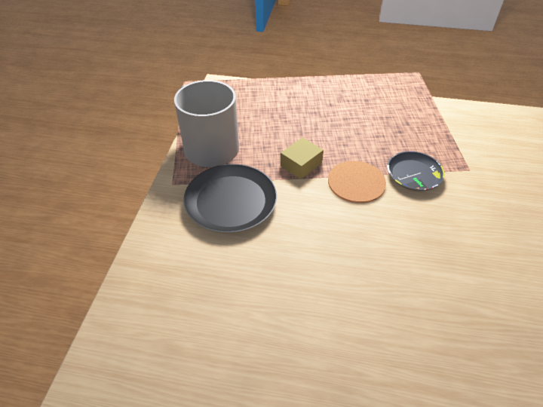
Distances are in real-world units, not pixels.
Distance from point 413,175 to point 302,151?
17.2 cm.
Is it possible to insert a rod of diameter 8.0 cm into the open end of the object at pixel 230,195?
Yes.
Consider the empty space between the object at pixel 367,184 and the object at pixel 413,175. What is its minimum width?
0.8 cm.
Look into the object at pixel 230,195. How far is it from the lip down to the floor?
1.0 cm.
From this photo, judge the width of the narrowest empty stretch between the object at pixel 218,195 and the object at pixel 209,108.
1.3 cm.
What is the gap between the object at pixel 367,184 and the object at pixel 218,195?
8.2 cm.
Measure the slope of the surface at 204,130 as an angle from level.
90°.
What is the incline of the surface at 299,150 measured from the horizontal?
0°.
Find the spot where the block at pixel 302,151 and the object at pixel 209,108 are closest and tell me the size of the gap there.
7.3 cm.
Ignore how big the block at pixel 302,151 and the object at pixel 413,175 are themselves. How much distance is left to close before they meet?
9.8 cm.
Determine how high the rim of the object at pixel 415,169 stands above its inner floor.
1.0 cm.
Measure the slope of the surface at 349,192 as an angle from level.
0°.
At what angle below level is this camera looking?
48°.
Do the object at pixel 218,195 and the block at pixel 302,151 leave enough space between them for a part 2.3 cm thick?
Yes.
